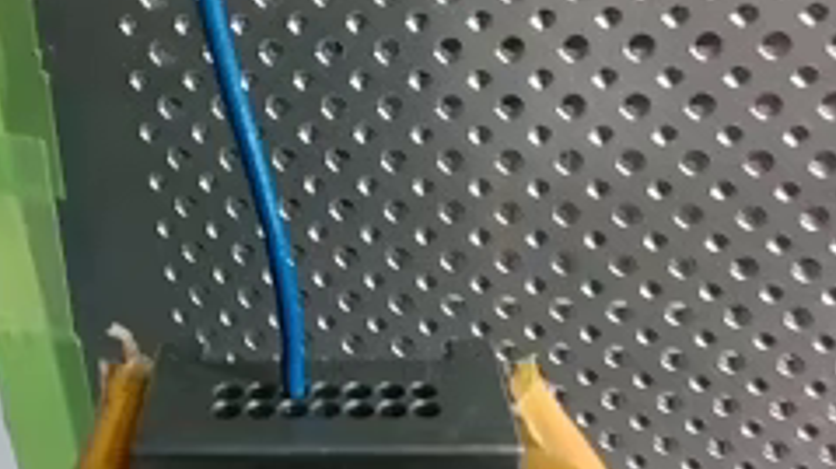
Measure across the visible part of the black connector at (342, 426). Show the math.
True size ≈ 4.0 cm
Edge pixels: (138, 426), (512, 426)
Apparent size = 512 - 138 = 374 px
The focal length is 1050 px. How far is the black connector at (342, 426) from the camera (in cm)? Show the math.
Distance = focal length × true size / apparent size = 1050 × 4.0 / 374 = 11.2 cm
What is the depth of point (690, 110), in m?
0.347
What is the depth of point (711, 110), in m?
0.344
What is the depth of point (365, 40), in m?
0.353
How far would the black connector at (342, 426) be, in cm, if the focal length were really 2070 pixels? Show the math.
Distance = focal length × true size / apparent size = 2070 × 4.0 / 374 = 22.1 cm
